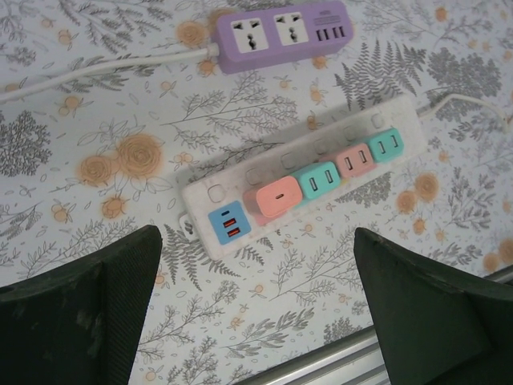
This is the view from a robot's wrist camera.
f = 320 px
the pink plug @ (276, 196) or the teal plug @ (319, 178) nearest fingertips - The pink plug
remaining fingertip advance to the blue USB plug @ (228, 227) - 0.090 m
the purple power strip @ (284, 28) axial distance ahead of gripper - 0.269 m
the white power strip @ (321, 147) axial distance ahead of gripper - 0.178 m
sideways alignment to the blue USB plug @ (228, 227) - Left by 0.026 m
the white power strip @ (321, 147) left or right of hand - Right
the purple power strip @ (284, 28) left/right of gripper - Right
